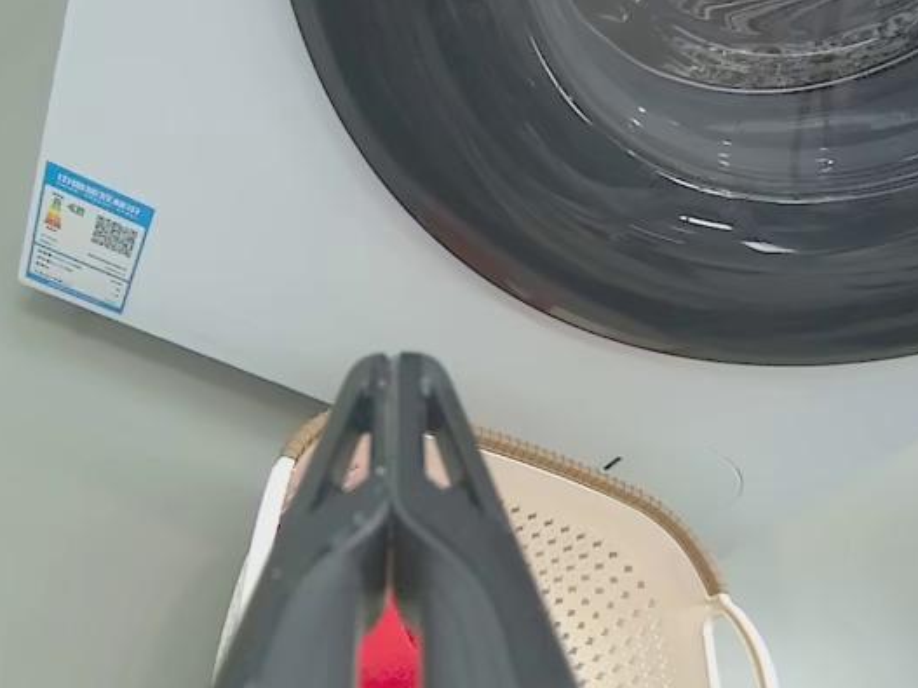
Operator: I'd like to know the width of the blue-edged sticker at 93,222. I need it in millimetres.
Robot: 69 mm
